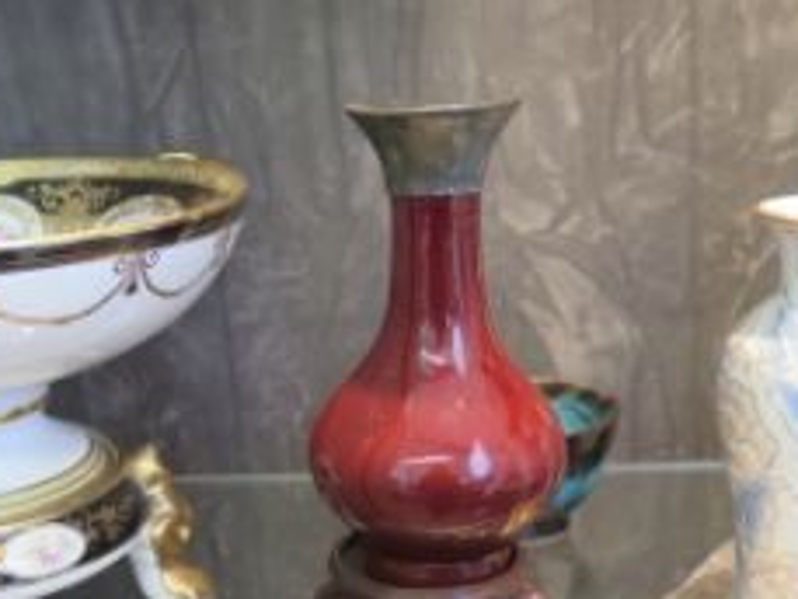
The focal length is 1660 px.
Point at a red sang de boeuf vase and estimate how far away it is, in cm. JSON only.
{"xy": [437, 377], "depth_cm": 66.9}
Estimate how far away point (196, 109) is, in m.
0.887
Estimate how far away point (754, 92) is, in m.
0.878
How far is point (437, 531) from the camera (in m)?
0.665
